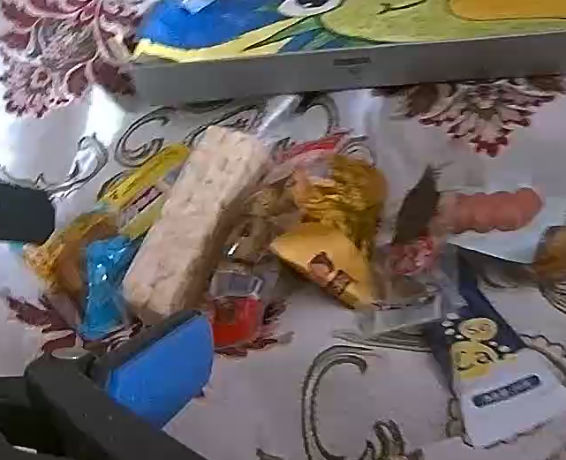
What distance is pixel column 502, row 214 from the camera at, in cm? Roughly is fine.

Looks like 32 centimeters.

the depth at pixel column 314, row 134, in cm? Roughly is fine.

Around 42 centimeters.

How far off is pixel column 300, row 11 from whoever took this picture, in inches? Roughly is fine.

The camera is 21 inches from pixel column 300, row 11.

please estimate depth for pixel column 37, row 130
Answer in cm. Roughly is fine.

Depth: 48 centimeters.

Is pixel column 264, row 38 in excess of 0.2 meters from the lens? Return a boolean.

True

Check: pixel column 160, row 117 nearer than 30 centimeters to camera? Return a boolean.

False

